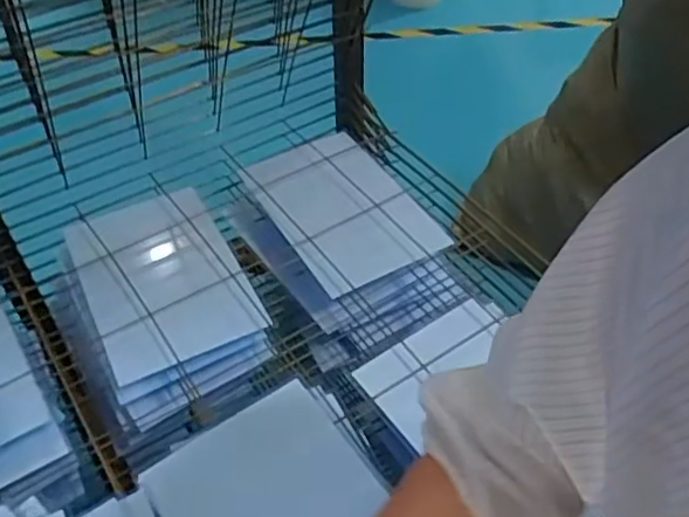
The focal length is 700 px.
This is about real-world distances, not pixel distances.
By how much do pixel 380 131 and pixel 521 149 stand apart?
1.592ft

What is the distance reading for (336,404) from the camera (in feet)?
2.304

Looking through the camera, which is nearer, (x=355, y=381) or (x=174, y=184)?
(x=355, y=381)

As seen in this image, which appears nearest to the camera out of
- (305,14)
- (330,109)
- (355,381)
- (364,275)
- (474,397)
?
(474,397)

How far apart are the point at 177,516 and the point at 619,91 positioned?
1.055 m

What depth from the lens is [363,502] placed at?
667mm

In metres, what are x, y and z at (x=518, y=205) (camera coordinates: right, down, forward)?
(0.361, -0.110, 1.452)

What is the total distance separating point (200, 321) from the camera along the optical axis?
78.0 centimetres

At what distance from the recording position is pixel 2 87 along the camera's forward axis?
0.757 meters

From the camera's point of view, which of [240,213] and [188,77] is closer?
[188,77]

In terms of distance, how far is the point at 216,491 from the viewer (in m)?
0.656

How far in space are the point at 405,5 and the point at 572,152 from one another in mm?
1089

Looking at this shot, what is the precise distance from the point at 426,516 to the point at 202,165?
2.297ft

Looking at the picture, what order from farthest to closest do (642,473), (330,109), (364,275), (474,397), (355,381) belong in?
(330,109), (364,275), (355,381), (474,397), (642,473)

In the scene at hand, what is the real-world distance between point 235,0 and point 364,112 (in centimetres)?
27.8

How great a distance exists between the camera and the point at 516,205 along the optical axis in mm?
1453

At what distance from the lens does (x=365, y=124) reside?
104.8 centimetres

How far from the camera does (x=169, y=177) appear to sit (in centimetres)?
95.1

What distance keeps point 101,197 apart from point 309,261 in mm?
291

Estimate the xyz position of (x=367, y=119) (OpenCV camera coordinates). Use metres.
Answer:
(0.035, -0.204, 1.037)

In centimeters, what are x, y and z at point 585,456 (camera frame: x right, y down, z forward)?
(10.2, 8.4, 29.6)

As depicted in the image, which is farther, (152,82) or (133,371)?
(152,82)

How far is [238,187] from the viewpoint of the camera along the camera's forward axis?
39.85 inches
